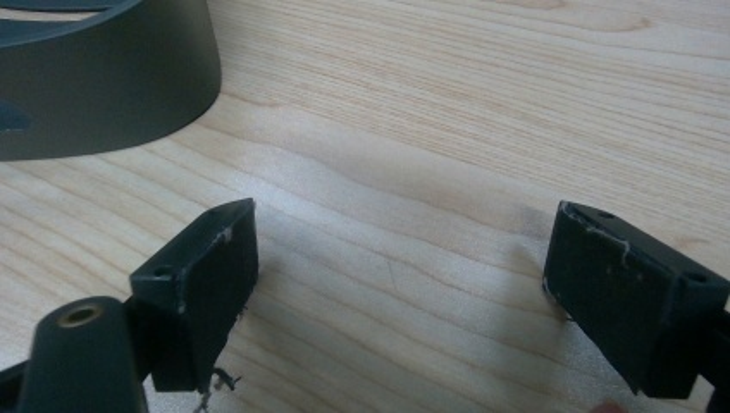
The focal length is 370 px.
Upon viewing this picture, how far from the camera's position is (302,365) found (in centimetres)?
11.9

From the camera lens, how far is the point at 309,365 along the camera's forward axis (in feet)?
0.39

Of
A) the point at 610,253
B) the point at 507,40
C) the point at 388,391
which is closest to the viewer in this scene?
the point at 610,253

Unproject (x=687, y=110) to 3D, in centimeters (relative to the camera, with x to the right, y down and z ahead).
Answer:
(14.1, -4.2, 16.1)

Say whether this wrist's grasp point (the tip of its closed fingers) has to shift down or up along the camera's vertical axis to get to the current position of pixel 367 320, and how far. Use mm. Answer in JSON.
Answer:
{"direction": "down", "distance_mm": 30}

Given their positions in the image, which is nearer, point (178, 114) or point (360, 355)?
point (360, 355)

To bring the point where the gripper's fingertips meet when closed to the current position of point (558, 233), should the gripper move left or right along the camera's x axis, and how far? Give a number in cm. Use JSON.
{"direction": "right", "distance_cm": 4.0}

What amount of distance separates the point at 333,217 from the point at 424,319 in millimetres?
50

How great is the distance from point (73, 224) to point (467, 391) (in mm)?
158

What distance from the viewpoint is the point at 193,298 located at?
6.9 centimetres

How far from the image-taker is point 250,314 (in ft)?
0.42

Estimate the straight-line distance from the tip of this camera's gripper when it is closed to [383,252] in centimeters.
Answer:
2.5

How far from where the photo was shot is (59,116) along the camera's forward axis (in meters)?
0.14

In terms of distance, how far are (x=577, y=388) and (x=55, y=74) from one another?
199mm

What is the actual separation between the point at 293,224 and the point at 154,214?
0.06 metres

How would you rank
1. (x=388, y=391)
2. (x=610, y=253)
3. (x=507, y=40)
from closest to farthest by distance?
(x=610, y=253)
(x=388, y=391)
(x=507, y=40)

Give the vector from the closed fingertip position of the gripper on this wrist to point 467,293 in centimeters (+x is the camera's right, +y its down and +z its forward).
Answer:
(2.7, 2.1, 1.6)

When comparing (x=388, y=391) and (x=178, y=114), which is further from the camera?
(x=178, y=114)

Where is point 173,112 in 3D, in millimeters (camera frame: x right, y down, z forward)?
(-82, -41, 160)

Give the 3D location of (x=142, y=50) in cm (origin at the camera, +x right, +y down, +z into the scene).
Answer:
(-8.0, -5.7, 13.4)

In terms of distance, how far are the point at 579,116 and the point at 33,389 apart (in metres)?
0.19

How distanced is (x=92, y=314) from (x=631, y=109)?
20.1cm

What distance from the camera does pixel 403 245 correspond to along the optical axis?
13.7 centimetres

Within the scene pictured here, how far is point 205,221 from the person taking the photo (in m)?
0.09

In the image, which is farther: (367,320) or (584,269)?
(367,320)

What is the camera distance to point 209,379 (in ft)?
0.25

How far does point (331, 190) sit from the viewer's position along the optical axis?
148 millimetres
